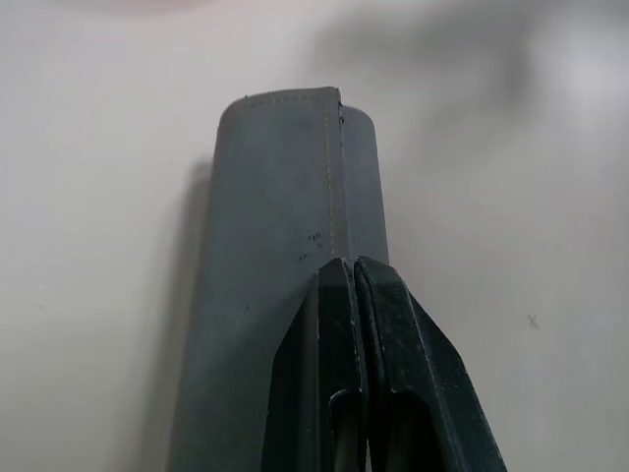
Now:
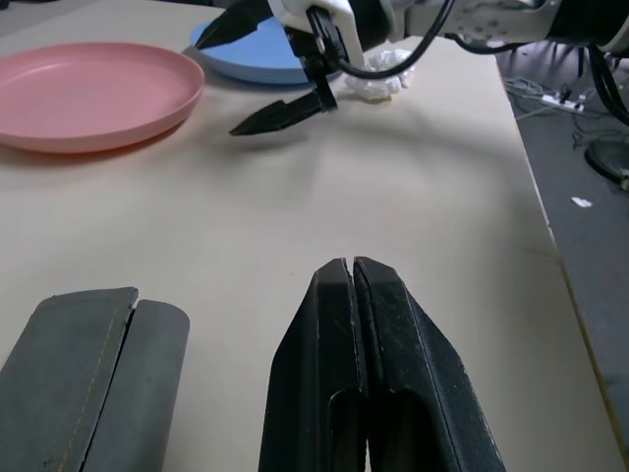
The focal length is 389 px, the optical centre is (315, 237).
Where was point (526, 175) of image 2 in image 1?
out of view
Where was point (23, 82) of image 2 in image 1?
out of view
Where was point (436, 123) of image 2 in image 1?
out of view
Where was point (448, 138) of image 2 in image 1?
out of view
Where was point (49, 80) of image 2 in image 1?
out of view
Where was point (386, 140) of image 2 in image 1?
out of view
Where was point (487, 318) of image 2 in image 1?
out of view
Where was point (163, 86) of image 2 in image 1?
out of view
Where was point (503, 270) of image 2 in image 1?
out of view
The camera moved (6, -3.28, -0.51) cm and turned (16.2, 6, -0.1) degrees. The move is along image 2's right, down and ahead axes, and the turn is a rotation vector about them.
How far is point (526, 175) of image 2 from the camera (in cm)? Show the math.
In image 1: out of view, so can't triangulate
Depth ≈ 32.6 cm
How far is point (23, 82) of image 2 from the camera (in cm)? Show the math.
In image 1: out of view, so can't triangulate
Depth ≈ 36.4 cm
